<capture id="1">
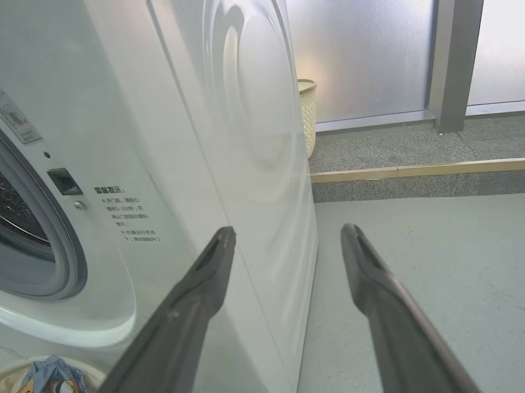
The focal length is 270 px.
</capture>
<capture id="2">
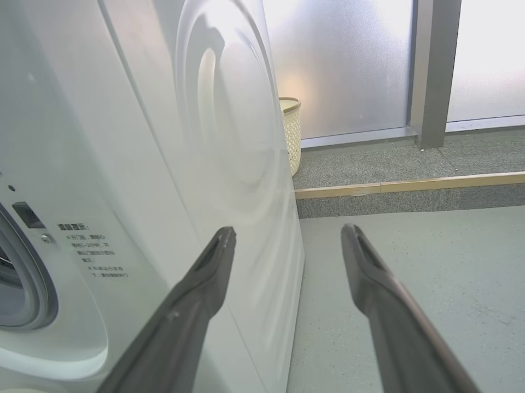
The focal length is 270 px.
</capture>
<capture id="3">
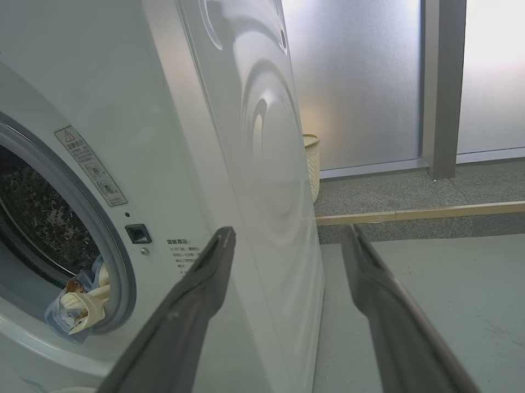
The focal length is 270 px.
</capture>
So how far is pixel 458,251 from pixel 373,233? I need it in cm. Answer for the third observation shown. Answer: 27.8
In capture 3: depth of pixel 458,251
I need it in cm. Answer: 82.2
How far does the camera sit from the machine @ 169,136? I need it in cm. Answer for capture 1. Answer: 17.6
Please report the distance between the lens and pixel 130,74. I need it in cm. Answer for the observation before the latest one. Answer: 16.9
